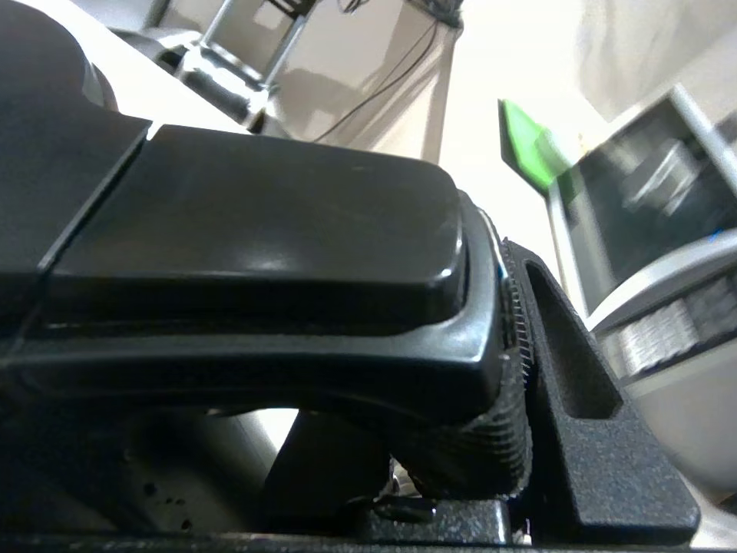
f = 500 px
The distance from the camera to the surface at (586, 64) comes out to one thousand four hundred eight millimetres.
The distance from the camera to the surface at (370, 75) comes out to one thousand five hundred seventy millimetres.
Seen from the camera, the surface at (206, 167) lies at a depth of seventy-one millimetres.
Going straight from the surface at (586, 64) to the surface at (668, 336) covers one thousand one hundred fifty-nine millimetres.
